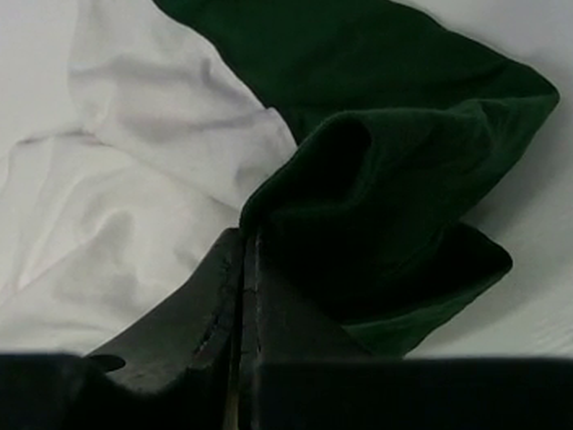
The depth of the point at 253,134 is 32.0 cm.
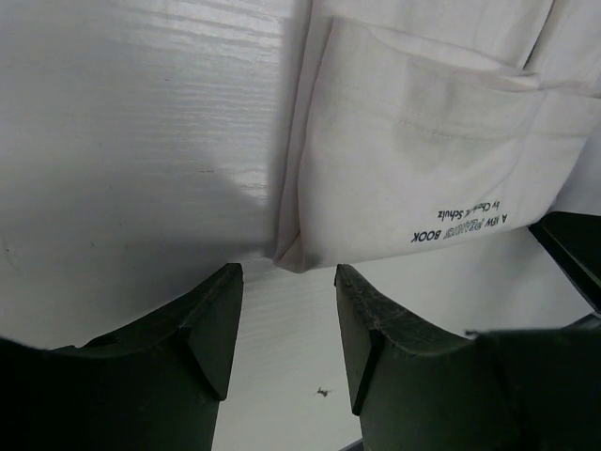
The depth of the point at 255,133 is 13.4 cm.
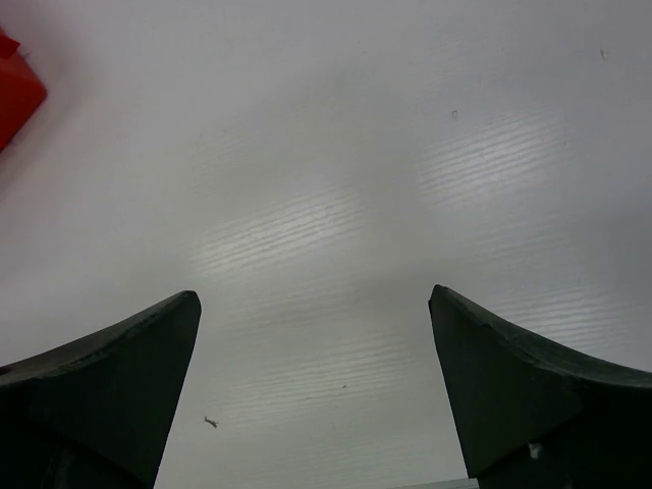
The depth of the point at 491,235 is 26.1 cm.
